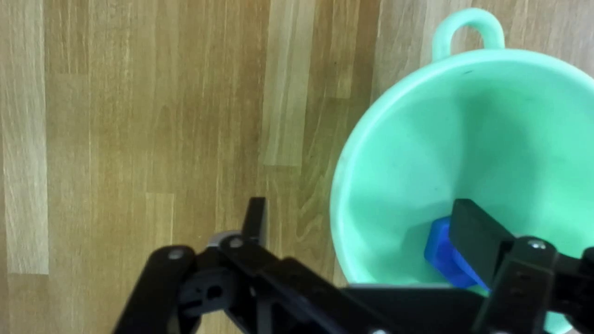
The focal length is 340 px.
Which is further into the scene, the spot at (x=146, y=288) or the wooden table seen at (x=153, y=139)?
The wooden table seen at (x=153, y=139)
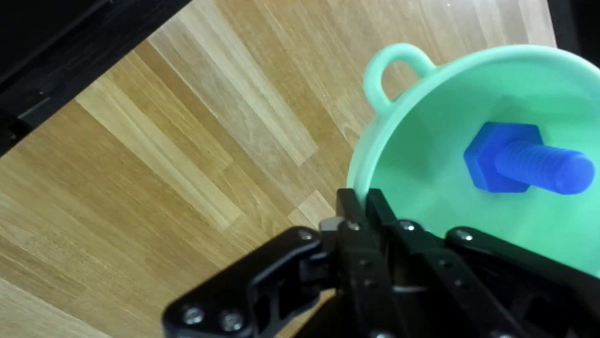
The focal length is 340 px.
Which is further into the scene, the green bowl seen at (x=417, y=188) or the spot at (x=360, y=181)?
The green bowl seen at (x=417, y=188)
